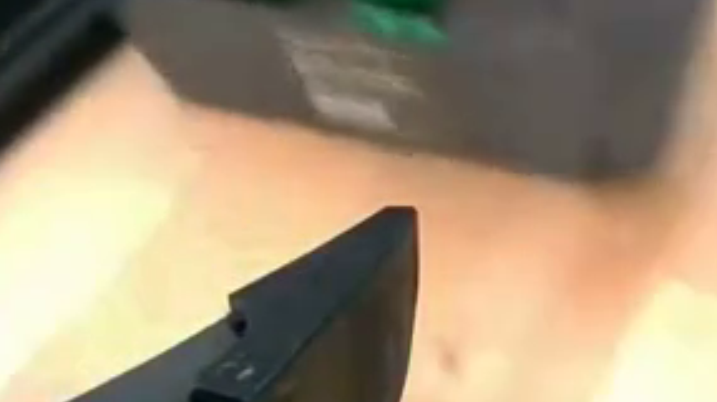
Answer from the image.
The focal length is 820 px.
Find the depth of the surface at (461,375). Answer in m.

0.216 meters.

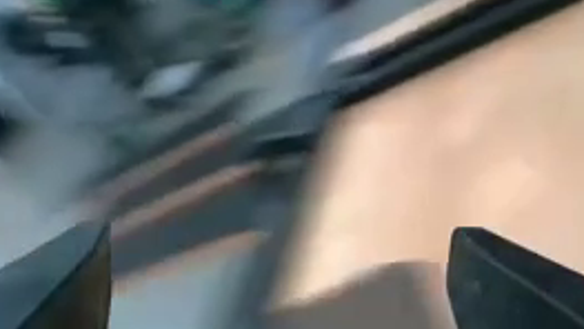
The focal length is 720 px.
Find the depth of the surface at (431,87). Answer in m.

0.701 meters.

